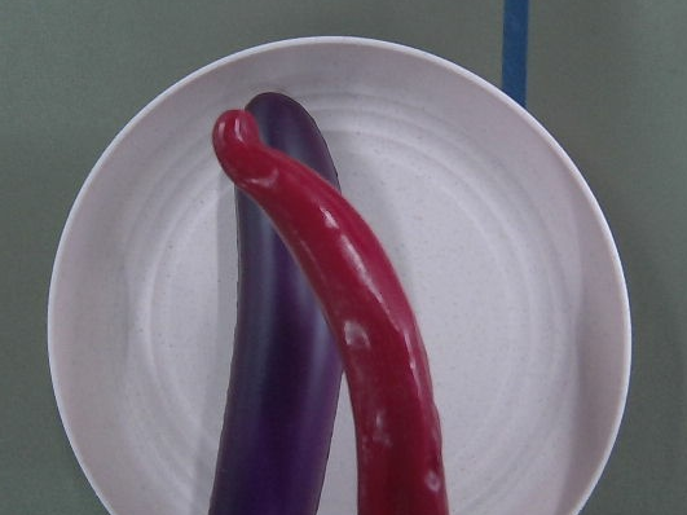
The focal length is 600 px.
How far apart are the point at column 334, row 318 and the point at column 638, row 418 in real space, point to point? Roughly is fine. -> 137 millimetres
Work out how far the point at column 224, row 7 is from the camera's viewpoint. Roughly is fine. -> 260 millimetres
The point at column 334, row 318 — depth? Roughly is fine. -> 175 millimetres
quick q: the point at column 78, row 374 under 110 millimetres from the cam? True or false? -> false
